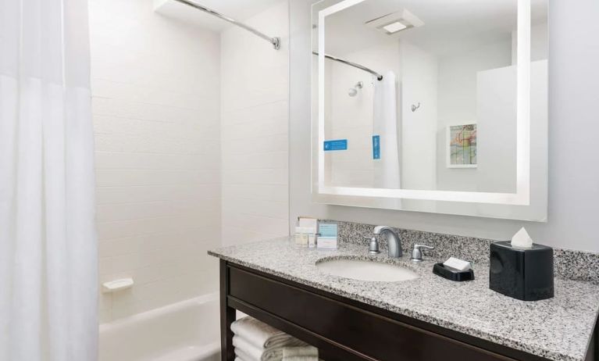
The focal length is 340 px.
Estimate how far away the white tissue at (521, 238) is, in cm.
93.7
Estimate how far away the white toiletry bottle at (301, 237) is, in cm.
159.0
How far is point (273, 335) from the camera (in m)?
1.354
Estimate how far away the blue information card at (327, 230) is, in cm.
155.8
